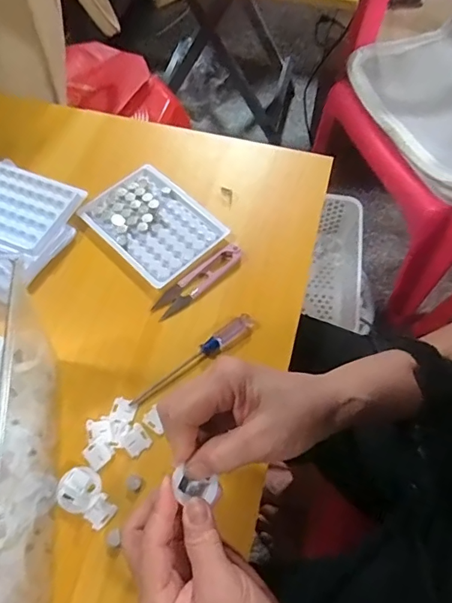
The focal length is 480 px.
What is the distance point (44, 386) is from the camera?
1.210 feet

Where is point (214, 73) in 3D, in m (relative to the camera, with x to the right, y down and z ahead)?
(-0.032, -0.631, 1.318)

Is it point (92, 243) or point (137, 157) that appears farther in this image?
point (137, 157)

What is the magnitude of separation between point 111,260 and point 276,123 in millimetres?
944

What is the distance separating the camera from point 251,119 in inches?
52.24

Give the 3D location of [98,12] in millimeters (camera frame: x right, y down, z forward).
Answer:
(-158, -359, 591)

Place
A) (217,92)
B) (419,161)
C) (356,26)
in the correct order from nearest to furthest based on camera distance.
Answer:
(419,161) < (356,26) < (217,92)

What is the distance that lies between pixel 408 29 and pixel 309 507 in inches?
41.24

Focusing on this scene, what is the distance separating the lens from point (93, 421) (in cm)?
38.8

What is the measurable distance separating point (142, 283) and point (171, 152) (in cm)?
17.4

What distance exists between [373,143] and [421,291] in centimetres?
29.4

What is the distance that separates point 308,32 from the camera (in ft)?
4.403

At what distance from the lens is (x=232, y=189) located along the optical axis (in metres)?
0.504

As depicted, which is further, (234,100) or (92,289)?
(234,100)

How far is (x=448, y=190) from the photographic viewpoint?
2.474ft

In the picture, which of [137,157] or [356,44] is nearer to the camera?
[137,157]

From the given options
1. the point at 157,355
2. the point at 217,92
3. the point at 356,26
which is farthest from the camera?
the point at 217,92

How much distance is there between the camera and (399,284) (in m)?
0.930

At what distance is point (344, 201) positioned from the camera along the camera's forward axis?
92.1 cm

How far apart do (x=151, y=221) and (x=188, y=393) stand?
0.227 m

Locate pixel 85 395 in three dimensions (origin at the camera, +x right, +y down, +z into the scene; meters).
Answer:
(-0.119, 0.080, 0.405)

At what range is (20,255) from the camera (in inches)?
17.38

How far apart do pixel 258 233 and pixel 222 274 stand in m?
0.065
